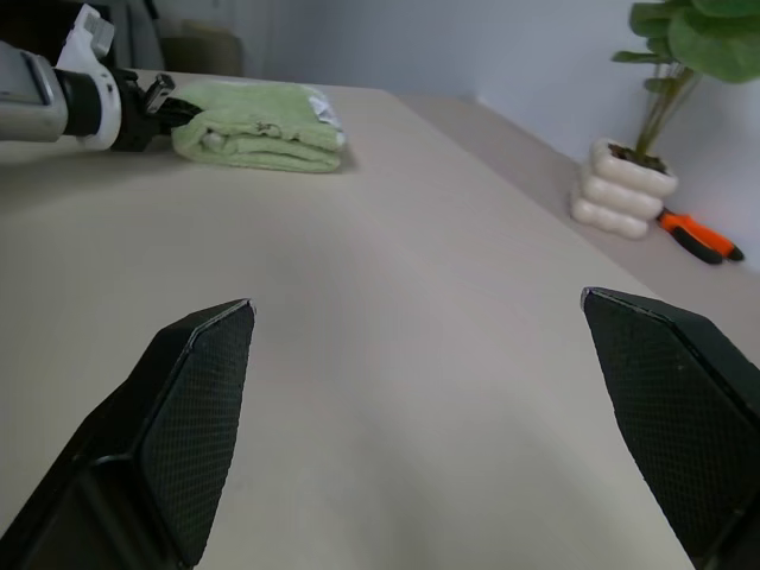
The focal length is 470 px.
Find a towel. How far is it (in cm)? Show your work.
Position in the image: (257, 124)
Endpoints: (191, 119), (342, 131)
Apparent size = sqrt((342 - 191)^2 + (131 - 119)^2) = 151 px
Physical size: about 14.1 cm
Depth = focal length * physical size / apparent size = 470 * 14.1 / 151 = 43.9 cm
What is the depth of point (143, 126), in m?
0.399
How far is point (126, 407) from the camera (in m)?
0.060
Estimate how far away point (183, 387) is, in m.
0.066
